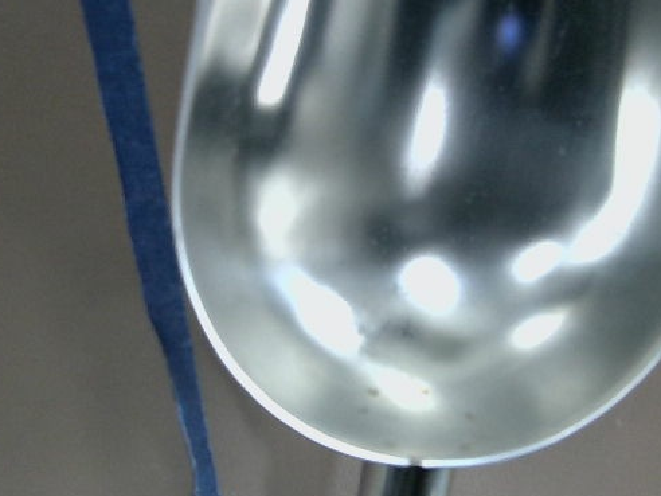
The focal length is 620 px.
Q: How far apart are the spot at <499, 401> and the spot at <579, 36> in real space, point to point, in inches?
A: Close to 3.0 in.
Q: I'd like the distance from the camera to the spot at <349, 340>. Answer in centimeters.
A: That's 13.0 cm.
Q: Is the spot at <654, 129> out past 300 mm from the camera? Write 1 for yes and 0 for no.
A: 0
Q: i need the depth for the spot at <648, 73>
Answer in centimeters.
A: Maybe 13.0 cm.
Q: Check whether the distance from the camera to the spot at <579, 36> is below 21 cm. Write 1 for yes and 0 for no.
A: 1
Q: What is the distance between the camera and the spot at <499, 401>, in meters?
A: It's roughly 0.132 m from the lens.
